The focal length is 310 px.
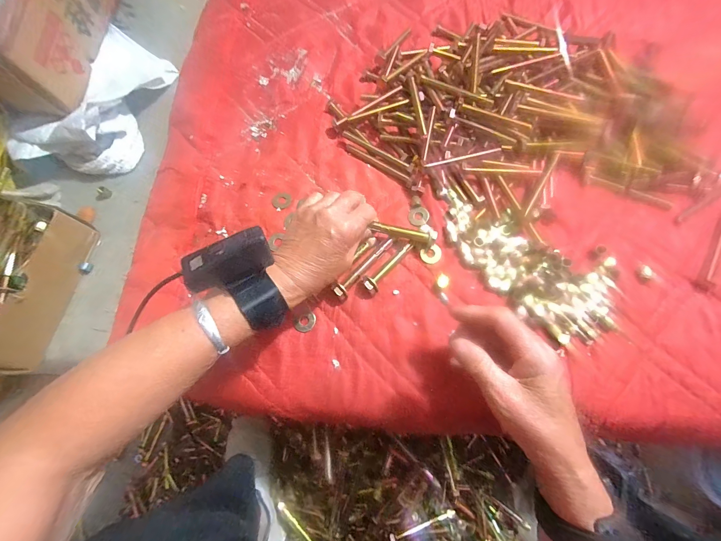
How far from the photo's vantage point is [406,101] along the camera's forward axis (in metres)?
0.412

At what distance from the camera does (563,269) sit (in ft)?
1.106

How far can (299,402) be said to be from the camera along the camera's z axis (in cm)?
32.6

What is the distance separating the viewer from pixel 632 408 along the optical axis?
0.302 meters

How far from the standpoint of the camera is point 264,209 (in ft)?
1.269

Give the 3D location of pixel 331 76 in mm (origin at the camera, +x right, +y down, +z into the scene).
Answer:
(-42, -285, 455)

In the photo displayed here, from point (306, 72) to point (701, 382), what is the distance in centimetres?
59.6

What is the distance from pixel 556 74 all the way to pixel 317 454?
2.111ft

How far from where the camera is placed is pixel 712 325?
1.041ft

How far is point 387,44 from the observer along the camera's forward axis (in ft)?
1.566

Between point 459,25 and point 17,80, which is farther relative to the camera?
point 459,25

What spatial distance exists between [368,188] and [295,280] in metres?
0.178

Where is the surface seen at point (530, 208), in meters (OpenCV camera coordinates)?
(0.193, -0.070, 0.352)

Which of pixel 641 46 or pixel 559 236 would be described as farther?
pixel 641 46

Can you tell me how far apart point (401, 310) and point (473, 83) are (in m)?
0.297

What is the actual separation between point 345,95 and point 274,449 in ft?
1.899

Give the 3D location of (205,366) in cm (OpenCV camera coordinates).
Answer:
(-12.7, 7.8, 25.2)

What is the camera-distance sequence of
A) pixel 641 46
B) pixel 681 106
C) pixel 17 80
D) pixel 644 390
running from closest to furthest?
1. pixel 644 390
2. pixel 17 80
3. pixel 681 106
4. pixel 641 46

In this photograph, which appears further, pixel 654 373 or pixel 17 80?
pixel 17 80

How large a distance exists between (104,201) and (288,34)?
0.366 m

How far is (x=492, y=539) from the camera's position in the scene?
48.8 cm

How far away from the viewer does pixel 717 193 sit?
0.365m

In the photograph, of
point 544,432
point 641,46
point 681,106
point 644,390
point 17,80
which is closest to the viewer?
point 544,432
